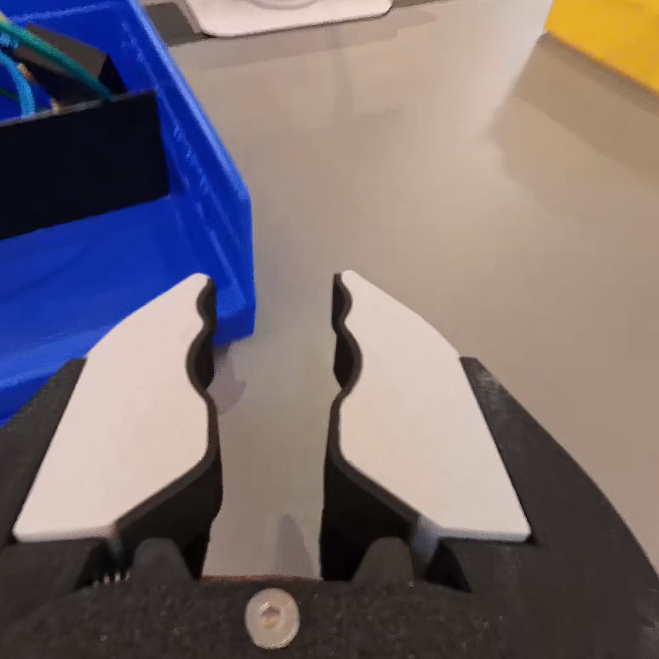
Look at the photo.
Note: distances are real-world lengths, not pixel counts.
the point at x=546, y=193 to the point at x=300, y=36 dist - 31.6 centimetres
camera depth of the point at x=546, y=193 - 35.1 centimetres
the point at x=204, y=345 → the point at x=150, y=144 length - 22.5 centimetres
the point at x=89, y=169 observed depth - 25.8 centimetres
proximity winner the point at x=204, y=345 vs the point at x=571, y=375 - The point at x=204, y=345
